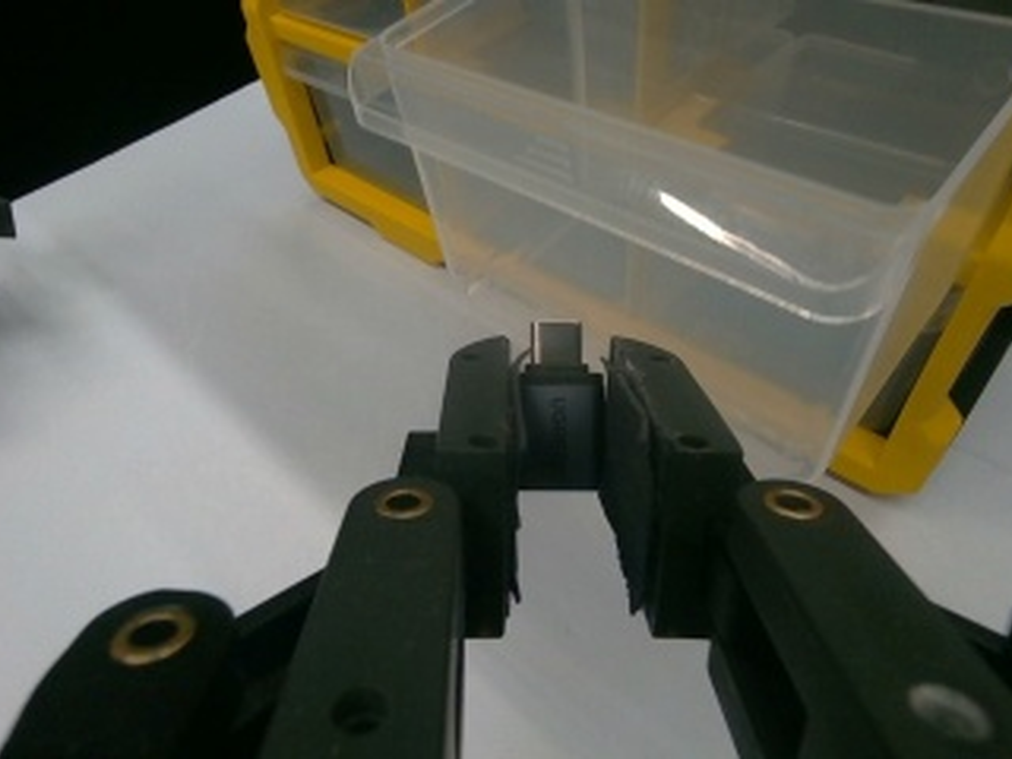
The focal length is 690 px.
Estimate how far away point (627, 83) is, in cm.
19.8
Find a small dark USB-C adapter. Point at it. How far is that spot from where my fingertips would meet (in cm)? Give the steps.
Where the fingertips would meet: pixel (559, 419), depth ≈ 11.2 cm
Small dark USB-C adapter: pixel (558, 384), depth ≈ 10.7 cm
Ahead = object depth − fingertip depth = 10.7 − 11.2 = -0.5 cm
Right of the fingertips ≈ -0.1 cm
Down from the fingertips ≈ -0.6 cm
Total distance = √(ahead² + right² + down²) = √((-0.5)² + (-0.1)² + (-0.6)²) = 0.8 cm
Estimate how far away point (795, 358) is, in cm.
14.3
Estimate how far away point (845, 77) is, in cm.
15.8
